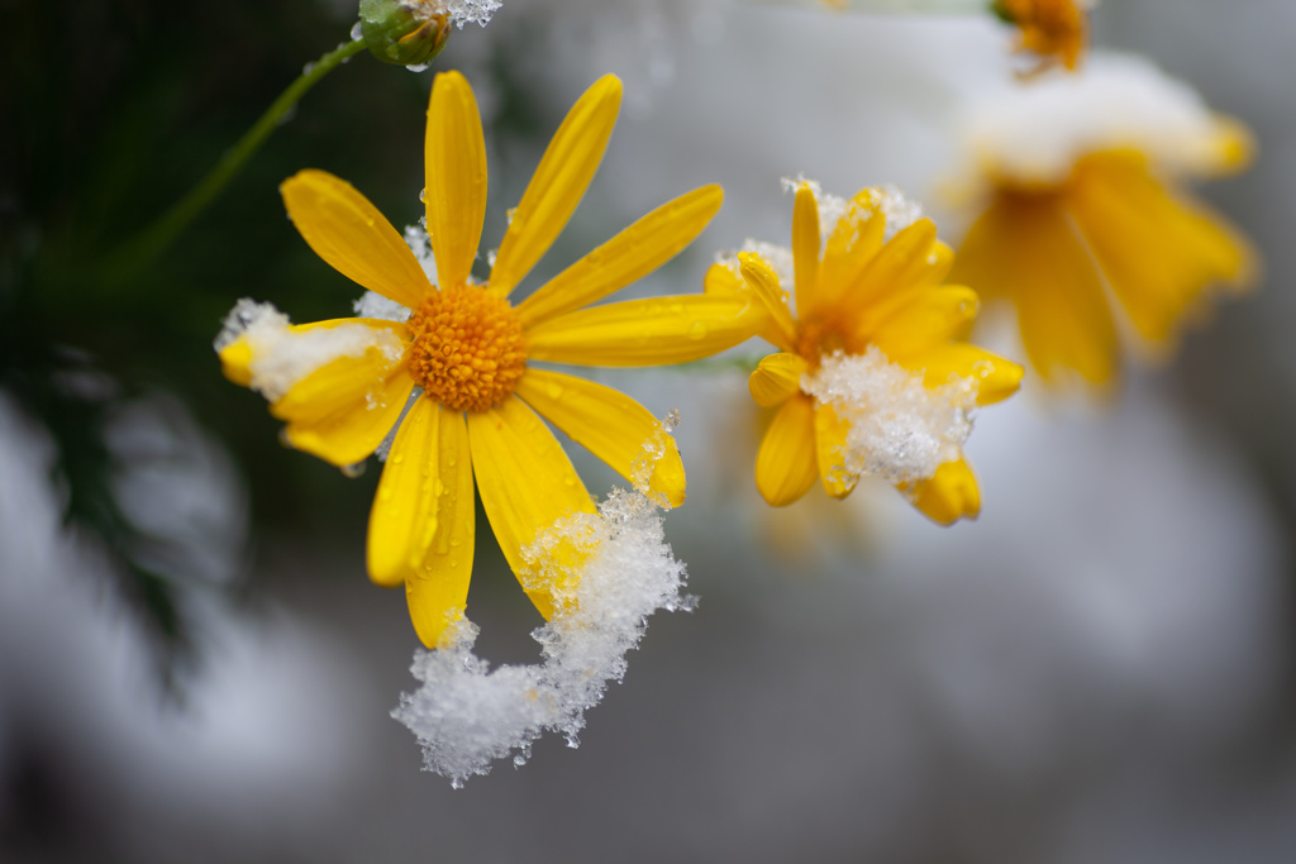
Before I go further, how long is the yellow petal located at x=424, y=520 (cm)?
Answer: 1.9
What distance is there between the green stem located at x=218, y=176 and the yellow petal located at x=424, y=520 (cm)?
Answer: 3.9
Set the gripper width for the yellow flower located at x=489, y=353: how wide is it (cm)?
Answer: 4.8
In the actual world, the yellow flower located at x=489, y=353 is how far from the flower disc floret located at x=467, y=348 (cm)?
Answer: 0.2
